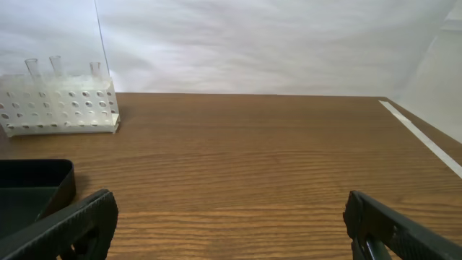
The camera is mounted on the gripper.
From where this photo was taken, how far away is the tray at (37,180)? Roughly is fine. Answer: 31 centimetres
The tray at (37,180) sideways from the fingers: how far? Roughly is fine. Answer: left: 27 centimetres
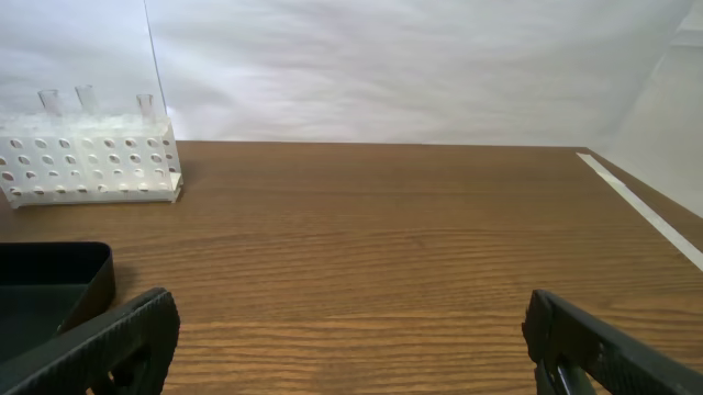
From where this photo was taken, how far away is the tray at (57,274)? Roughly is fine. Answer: 31 centimetres
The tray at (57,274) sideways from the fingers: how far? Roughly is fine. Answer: left: 27 centimetres
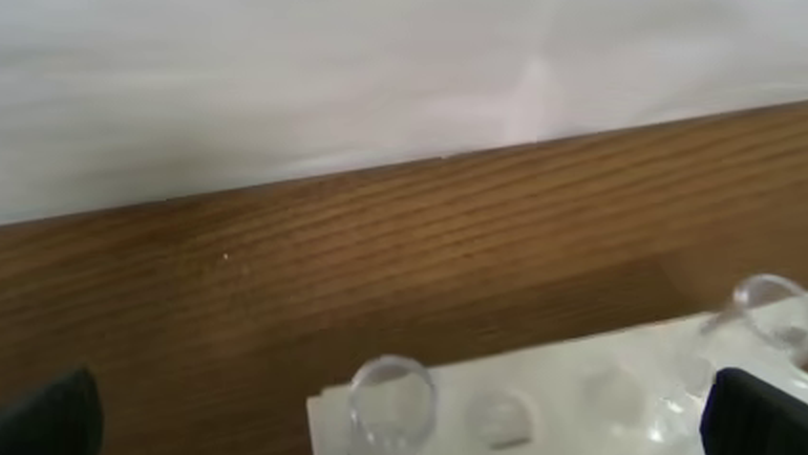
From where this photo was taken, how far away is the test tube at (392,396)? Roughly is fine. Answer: 16 centimetres
